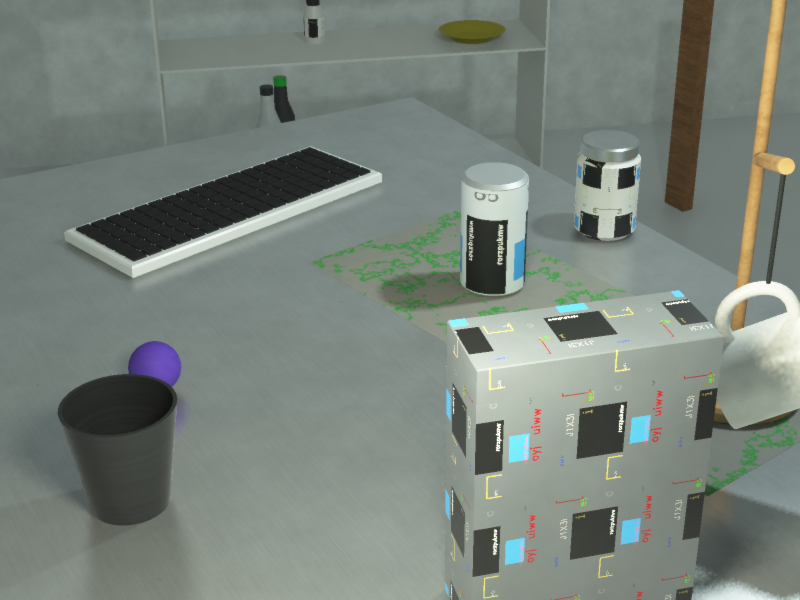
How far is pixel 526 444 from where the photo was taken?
0.78 metres

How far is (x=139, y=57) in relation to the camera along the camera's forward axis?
12.359ft

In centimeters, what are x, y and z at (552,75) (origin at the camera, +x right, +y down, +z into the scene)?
(47.6, -70.1, 401.2)

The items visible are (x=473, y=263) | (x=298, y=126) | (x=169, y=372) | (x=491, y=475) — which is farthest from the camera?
(x=298, y=126)

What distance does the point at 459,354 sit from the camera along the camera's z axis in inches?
30.74

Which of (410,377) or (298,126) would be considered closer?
(410,377)

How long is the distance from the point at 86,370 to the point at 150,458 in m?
0.26

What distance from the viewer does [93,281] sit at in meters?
1.33

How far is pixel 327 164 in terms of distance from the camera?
1.56 metres

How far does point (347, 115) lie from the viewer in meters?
1.76

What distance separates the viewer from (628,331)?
0.79 metres

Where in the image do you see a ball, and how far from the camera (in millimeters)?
[156, 362], 1107 millimeters

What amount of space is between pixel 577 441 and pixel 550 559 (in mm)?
90

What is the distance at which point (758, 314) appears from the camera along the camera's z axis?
1.25m

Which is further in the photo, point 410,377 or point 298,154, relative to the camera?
point 298,154

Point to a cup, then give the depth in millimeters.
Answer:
[126,461], 931 millimeters

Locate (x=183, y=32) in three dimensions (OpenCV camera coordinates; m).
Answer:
(-0.633, -0.782, 3.755)

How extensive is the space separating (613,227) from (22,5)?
2.71 metres

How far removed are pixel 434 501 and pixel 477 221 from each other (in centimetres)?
35.0
